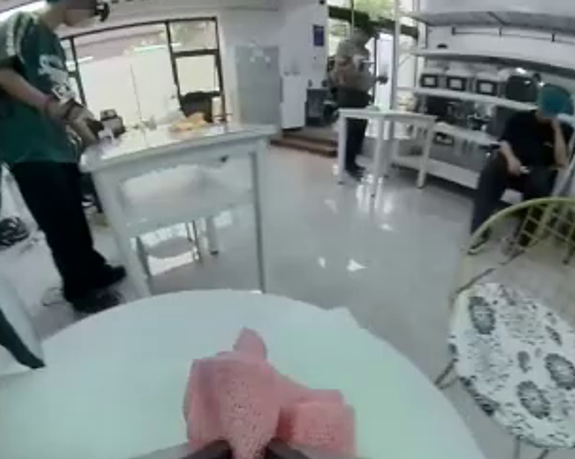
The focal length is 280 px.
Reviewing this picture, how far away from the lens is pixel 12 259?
179.8cm

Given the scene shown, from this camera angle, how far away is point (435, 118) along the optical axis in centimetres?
299.6

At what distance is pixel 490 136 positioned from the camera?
106.99 inches

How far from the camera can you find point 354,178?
3300 millimetres

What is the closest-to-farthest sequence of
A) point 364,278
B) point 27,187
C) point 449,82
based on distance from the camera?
point 27,187 → point 364,278 → point 449,82

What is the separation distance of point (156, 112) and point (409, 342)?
4.722m

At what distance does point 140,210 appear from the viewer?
909 millimetres

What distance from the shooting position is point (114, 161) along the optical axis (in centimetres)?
69.7

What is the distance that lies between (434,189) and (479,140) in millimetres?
686

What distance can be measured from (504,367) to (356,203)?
225.0cm

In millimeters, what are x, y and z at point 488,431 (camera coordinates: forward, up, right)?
(783, -681, 775)

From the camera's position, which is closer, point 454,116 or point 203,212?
point 203,212

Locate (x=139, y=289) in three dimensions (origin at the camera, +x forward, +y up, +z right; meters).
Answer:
(0.863, -0.189, -0.497)

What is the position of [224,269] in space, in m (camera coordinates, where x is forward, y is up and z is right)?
(1.668, -0.231, -0.376)

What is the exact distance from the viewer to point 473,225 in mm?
1974

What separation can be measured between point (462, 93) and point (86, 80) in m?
4.908

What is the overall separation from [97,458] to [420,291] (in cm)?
163.9

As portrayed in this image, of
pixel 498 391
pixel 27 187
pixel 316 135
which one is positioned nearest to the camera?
pixel 498 391

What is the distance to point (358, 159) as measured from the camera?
352.6 centimetres

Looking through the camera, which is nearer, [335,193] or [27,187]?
[27,187]

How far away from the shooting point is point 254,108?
5112mm

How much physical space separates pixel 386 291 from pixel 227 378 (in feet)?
5.015

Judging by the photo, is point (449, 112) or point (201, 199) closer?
point (201, 199)
